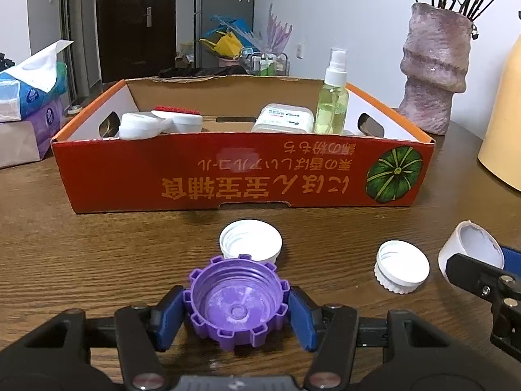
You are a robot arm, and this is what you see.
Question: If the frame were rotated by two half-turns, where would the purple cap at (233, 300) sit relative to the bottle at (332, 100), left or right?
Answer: left

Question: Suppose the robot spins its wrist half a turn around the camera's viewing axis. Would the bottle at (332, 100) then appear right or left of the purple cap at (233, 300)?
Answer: left

